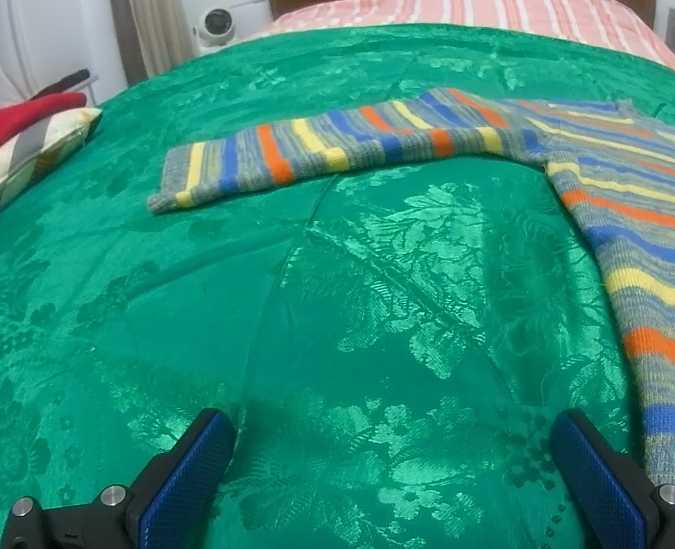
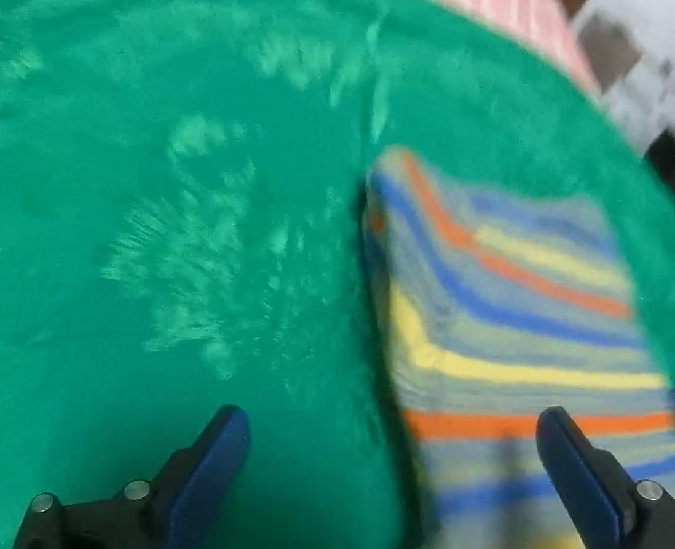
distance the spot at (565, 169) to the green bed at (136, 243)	46 cm.
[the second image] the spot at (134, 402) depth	14 cm.
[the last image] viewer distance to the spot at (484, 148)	35 cm.
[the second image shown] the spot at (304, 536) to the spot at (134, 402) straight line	9 cm.
